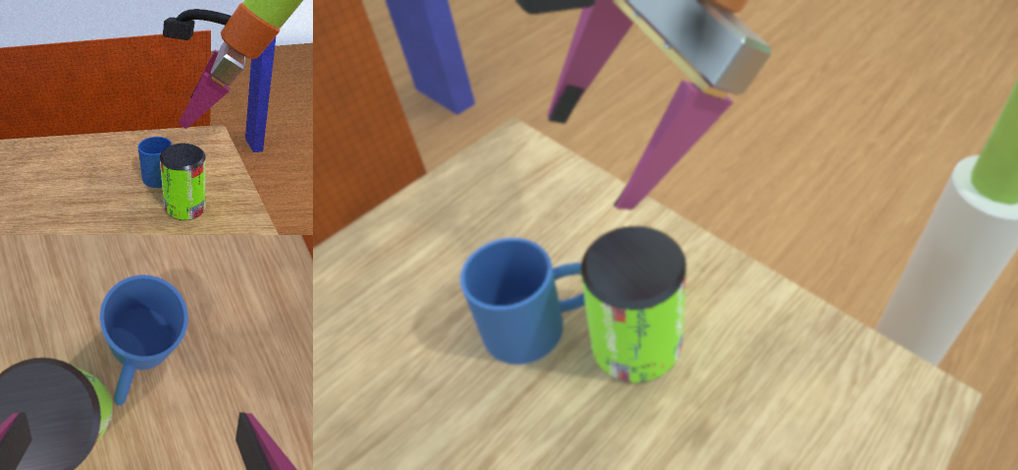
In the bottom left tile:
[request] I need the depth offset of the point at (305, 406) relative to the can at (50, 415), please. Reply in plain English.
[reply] How much farther the point at (305, 406) is than the can at (50, 415) from the camera: 0.128m.
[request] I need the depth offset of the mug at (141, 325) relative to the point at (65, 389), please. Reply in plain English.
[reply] How much farther the mug at (141, 325) is than the point at (65, 389) from the camera: 0.119m.
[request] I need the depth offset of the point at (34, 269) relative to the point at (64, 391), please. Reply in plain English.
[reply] How much farther the point at (34, 269) is than the point at (64, 391) from the camera: 0.122m.
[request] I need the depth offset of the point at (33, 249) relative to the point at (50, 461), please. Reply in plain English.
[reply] How much farther the point at (33, 249) is than the point at (50, 461) from the camera: 0.132m.
